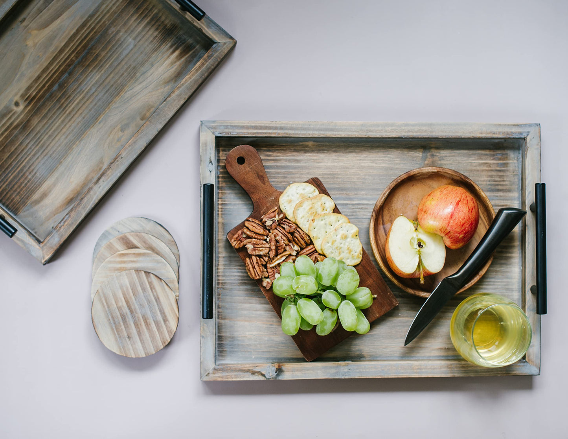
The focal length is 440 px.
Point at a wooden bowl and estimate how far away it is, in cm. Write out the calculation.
Location: (408, 207)
Edge pixels: (418, 168), (429, 295)
Size in pixels = sqrt((429 - 418)^2 + (295 - 168)^2) = 127 px
True size: about 15.4 cm
Distance from the camera = focal length * true size / size in pixels = 440 * 15.4 / 127 = 53.4 cm
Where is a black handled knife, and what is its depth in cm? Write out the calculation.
Location: (465, 270)
Edge pixels: (404, 345), (518, 209)
Size in pixels = sqrt((518 - 404)^2 + (345 - 209)^2) = 177 px
True size: about 20.4 cm
Distance from the camera = focal length * true size / size in pixels = 440 * 20.4 / 177 = 50.7 cm
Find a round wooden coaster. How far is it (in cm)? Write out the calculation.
Location: (135, 313)
Edge pixels: (102, 284), (167, 343)
Size in pixels = sqrt((167 - 102)^2 + (343 - 284)^2) = 88 px
True size: about 10.7 cm
Distance from the camera = focal length * true size / size in pixels = 440 * 10.7 / 88 = 53.5 cm
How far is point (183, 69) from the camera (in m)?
0.551
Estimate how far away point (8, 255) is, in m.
0.565
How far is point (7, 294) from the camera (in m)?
0.564
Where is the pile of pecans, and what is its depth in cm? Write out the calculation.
Location: (272, 245)
Edge pixels: (233, 246), (310, 242)
Size in pixels = sqrt((310 - 233)^2 + (246 - 242)^2) = 77 px
True size: about 9.1 cm
Distance from the camera = focal length * true size / size in pixels = 440 * 9.1 / 77 = 52.0 cm
